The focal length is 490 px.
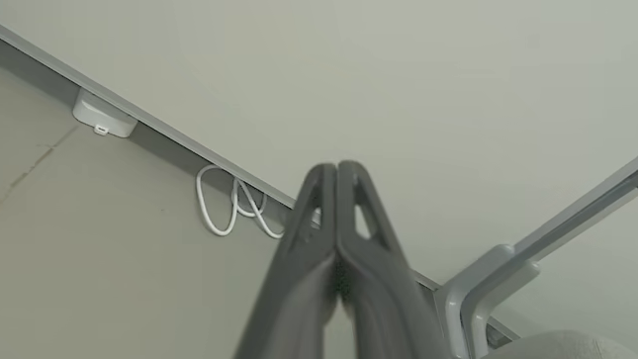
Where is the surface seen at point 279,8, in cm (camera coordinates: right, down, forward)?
(-5.3, -23.5, 65.3)

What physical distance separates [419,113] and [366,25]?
0.540 ft

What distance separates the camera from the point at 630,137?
2.435 feet

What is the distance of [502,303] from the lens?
3.296 feet

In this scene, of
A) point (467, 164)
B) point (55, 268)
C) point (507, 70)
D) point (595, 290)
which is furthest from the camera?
point (595, 290)

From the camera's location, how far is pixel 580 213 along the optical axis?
84.2cm

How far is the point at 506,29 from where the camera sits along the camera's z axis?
0.649 meters

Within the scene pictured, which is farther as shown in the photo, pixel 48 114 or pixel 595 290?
pixel 595 290

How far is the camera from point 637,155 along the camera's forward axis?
0.762 metres

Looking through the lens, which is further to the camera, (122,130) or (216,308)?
(122,130)

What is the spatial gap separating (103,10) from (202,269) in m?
0.397

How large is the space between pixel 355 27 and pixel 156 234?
0.419 m

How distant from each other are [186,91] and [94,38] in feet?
0.478

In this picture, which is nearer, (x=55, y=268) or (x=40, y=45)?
(x=55, y=268)

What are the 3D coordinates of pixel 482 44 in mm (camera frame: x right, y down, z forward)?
(234, -192, 666)

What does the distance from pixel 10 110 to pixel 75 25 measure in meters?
0.157

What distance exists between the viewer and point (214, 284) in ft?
2.440

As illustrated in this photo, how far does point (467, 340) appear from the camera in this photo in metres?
0.968

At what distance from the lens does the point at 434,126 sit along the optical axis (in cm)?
75.2

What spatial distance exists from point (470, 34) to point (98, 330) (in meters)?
0.612

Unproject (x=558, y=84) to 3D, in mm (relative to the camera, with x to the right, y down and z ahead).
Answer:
(360, -142, 695)

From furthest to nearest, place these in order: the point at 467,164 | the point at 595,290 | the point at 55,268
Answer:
1. the point at 595,290
2. the point at 467,164
3. the point at 55,268

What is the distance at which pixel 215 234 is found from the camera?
2.635 feet
